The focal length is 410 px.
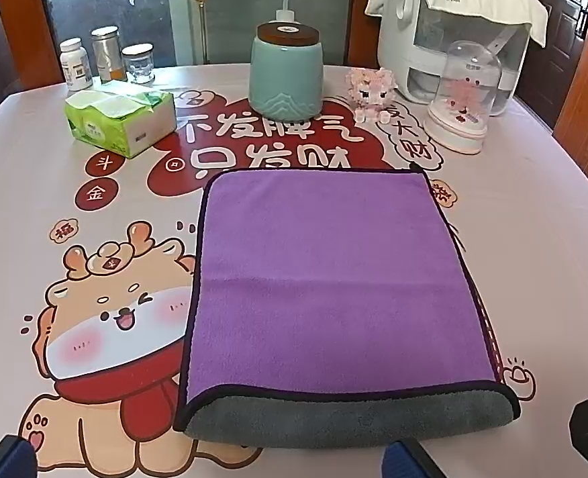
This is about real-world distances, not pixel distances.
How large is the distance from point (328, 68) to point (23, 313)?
0.706 meters

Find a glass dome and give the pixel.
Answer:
[467,97]

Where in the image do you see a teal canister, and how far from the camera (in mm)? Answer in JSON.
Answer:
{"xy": [286, 68], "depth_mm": 550}

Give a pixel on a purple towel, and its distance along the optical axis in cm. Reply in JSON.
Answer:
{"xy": [332, 299], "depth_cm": 38.7}

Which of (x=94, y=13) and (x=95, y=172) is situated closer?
(x=95, y=172)

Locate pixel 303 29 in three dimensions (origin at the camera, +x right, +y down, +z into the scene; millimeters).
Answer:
(29, -310, 557)

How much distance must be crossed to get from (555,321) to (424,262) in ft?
0.596

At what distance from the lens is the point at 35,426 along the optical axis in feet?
0.871

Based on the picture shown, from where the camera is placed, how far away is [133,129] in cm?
50.3

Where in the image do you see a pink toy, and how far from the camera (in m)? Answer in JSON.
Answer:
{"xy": [372, 89], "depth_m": 0.610}

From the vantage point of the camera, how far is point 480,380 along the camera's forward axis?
1.068 feet

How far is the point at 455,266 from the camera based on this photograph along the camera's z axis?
43.9cm

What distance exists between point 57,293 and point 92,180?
0.184m

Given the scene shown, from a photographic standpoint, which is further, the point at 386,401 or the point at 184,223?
the point at 184,223

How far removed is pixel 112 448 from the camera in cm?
26.6

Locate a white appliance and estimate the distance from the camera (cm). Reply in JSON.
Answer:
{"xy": [448, 29], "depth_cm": 61.6}

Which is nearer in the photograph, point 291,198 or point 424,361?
point 424,361

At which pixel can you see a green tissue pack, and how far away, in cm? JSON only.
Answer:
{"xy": [119, 117], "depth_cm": 48.6}

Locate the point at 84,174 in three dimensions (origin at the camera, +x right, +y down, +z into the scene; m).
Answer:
(-0.271, -0.097, 0.499)

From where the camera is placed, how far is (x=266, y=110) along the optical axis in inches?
23.61

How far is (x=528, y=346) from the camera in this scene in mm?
383

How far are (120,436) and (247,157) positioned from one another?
0.382 m

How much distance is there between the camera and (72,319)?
0.343 metres
